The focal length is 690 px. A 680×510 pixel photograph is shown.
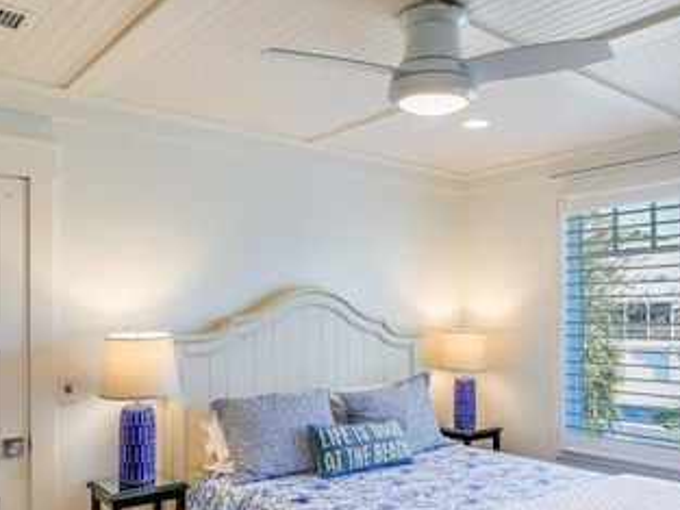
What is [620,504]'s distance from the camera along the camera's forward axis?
2501 millimetres

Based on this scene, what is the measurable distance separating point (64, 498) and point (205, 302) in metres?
1.13

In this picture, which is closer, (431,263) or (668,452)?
(668,452)

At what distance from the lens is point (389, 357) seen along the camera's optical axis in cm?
428

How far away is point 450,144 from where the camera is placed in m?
3.99

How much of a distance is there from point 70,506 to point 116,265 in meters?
1.12

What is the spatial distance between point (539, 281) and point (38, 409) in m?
2.91

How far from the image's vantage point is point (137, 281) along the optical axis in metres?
3.44

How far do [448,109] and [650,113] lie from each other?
1.56 meters

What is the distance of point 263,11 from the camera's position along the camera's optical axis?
93.1 inches

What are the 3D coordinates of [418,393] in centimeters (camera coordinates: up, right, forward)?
(-79, 45, 382)

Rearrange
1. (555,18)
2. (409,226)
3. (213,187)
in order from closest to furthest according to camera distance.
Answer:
1. (555,18)
2. (213,187)
3. (409,226)

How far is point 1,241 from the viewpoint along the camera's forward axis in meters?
3.09

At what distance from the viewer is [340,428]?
128 inches

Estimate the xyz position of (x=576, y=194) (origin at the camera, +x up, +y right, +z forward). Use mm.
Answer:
(364, 1444, 4119)

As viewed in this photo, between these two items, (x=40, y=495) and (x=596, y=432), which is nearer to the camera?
(x=40, y=495)

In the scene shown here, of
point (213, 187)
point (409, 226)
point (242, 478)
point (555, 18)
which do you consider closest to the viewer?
point (555, 18)

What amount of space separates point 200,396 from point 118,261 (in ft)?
2.50

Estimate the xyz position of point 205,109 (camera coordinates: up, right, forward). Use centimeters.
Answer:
(68, -63, 345)

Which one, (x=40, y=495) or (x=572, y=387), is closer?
(x=40, y=495)

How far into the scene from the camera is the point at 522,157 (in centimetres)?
428

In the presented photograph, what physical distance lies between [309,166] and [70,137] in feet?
4.31

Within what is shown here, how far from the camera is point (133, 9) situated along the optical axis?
2.41 m
